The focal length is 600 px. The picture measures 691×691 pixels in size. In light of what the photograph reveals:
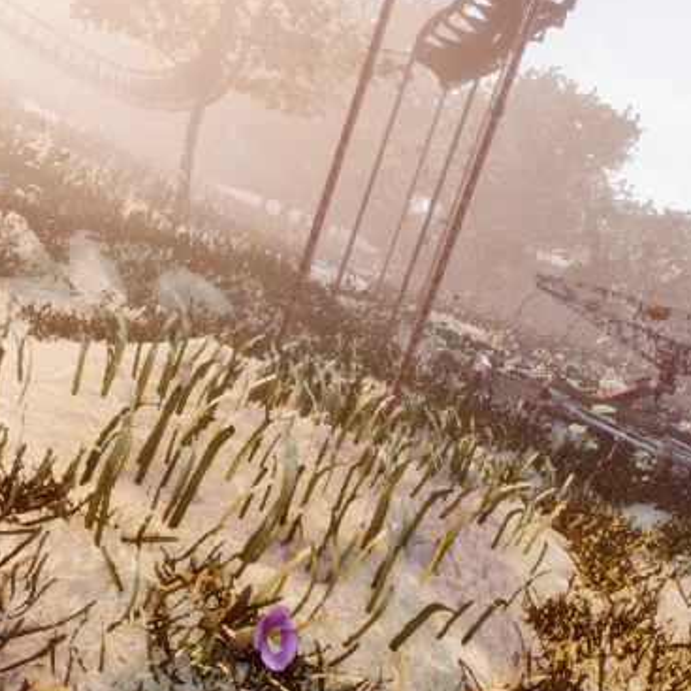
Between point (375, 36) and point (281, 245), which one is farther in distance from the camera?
point (281, 245)

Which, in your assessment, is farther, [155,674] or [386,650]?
[386,650]

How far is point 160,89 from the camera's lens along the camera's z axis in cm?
3444

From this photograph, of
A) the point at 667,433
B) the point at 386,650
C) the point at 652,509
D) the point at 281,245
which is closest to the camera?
the point at 386,650

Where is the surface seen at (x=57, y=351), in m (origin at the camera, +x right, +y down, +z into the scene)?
(-3.90, 0.08, 8.11)

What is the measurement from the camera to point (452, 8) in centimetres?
1499

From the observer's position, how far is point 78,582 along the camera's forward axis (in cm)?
348

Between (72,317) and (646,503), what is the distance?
12.5 metres

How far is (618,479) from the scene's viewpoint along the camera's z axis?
13.4 metres

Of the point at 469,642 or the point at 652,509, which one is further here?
the point at 652,509

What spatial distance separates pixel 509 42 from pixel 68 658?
574 inches

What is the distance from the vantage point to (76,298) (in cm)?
1308

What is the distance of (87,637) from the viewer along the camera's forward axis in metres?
3.20

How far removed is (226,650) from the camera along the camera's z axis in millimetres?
3524

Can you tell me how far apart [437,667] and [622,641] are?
8.81ft

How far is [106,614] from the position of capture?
3371 mm

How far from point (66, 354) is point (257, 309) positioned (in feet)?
33.3

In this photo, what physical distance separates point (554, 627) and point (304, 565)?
3.18 metres

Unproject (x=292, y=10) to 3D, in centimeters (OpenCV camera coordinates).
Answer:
(-210, -1324, 2392)

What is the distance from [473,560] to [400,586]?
1.96 m

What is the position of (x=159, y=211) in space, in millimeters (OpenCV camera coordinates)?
(-9190, -6559, 29620)

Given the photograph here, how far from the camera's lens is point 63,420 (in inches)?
237

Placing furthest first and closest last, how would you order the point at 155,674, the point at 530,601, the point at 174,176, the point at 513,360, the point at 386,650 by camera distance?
the point at 174,176 > the point at 513,360 > the point at 530,601 > the point at 386,650 > the point at 155,674
